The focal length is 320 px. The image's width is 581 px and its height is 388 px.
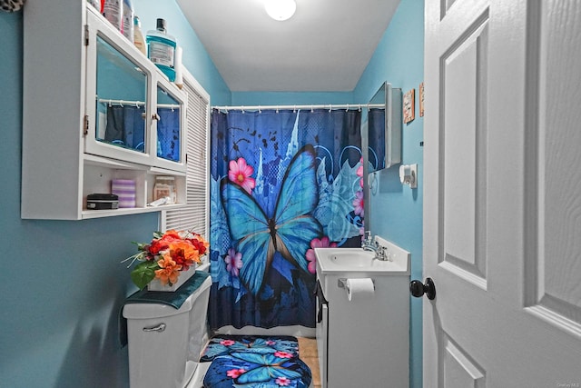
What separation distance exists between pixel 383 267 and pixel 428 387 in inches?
40.6

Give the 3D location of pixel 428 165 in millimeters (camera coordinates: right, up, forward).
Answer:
(446, 91, 1051)

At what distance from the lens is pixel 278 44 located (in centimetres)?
263

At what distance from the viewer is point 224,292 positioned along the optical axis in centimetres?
278

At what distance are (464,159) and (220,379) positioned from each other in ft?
5.88

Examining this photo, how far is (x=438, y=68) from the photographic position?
0.98m

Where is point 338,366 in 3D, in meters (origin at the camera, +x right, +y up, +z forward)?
(0.28, -1.01, 1.89)

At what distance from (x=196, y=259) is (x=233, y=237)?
1.28 meters

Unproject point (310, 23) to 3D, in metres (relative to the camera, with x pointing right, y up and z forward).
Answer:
(0.14, 1.21, 2.30)

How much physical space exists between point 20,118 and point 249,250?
200 centimetres

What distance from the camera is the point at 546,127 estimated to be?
21.5 inches

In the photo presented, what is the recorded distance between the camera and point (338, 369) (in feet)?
6.21

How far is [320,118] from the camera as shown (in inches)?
109

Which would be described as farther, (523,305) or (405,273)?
(405,273)

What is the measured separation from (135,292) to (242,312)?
1386 mm

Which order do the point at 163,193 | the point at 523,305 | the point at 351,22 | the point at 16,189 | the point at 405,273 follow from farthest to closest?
the point at 351,22 → the point at 405,273 → the point at 163,193 → the point at 16,189 → the point at 523,305

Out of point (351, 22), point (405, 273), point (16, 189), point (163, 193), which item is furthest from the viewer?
point (351, 22)

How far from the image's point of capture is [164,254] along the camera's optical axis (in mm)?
1398

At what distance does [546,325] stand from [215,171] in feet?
8.24

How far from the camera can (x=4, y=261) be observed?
2.88 ft

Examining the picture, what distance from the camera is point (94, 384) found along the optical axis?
51.2 inches

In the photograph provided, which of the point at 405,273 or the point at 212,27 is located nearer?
the point at 405,273

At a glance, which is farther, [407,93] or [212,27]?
[212,27]
